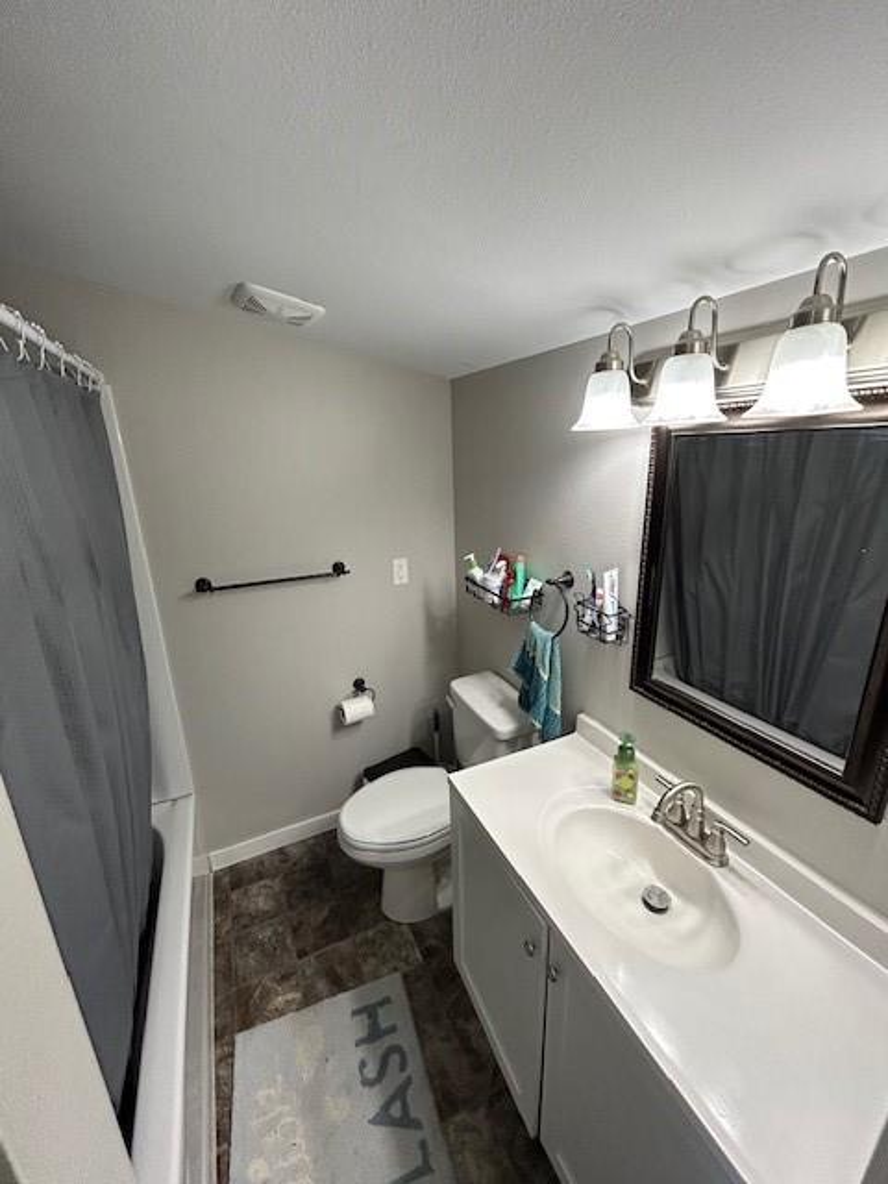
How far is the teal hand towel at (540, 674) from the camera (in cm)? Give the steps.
Opposite edges: (535, 622), (541, 741)
True size ≈ 37.9 cm
Size in the image = sqrt((541 - 535)^2 + (741 - 622)^2) = 119 px
Focal length ≈ 480 px
Distance from the camera = focal length * true size / size in the image = 480 * 37.9 / 119 = 152.9 cm
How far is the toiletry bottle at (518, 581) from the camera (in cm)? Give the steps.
Opposite edges: (521, 557), (515, 600)
True size ≈ 14.8 cm
Size in the image = sqrt((521 - 515)^2 + (600 - 557)^2) = 43 px
Distance from the camera = focal length * true size / size in the image = 480 * 14.8 / 43 = 165.2 cm
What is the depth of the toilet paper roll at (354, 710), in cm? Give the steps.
Opposite edges: (337, 714), (374, 705)
True size ≈ 16.3 cm
Size in the image = sqrt((374 - 337)^2 + (714 - 705)^2) = 38 px
Distance from the camera = focal length * true size / size in the image = 480 * 16.3 / 38 = 205.9 cm
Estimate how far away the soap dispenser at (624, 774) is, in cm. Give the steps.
Opposite edges: (629, 734), (623, 804)
True size ≈ 17.9 cm
Size in the image = sqrt((629 - 623)^2 + (804 - 734)^2) = 70 px
Distance from the camera = focal length * true size / size in the image = 480 * 17.9 / 70 = 122.7 cm
